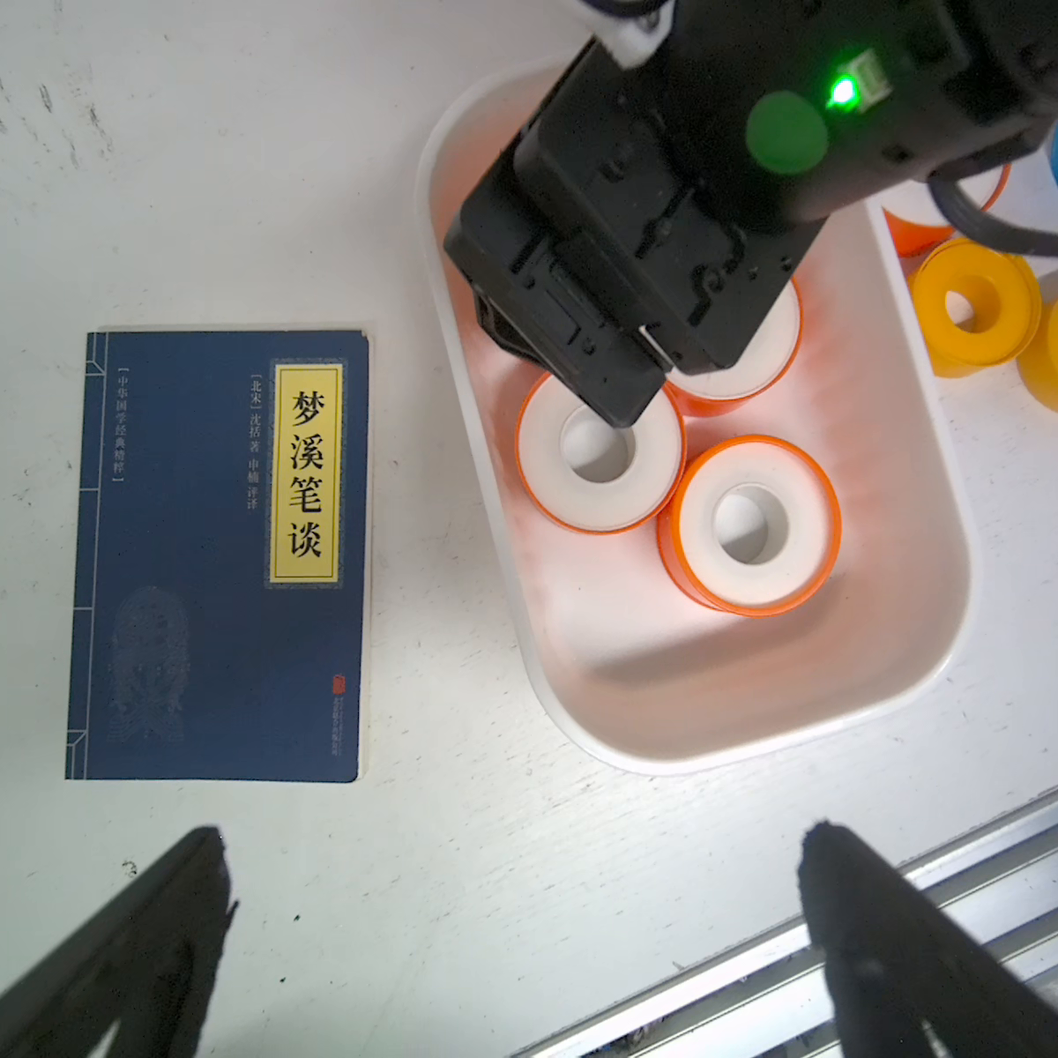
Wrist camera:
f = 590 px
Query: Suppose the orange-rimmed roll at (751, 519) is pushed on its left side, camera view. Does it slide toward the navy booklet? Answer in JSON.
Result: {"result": "no"}
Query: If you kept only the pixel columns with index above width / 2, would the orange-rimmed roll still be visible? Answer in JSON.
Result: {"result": "yes"}
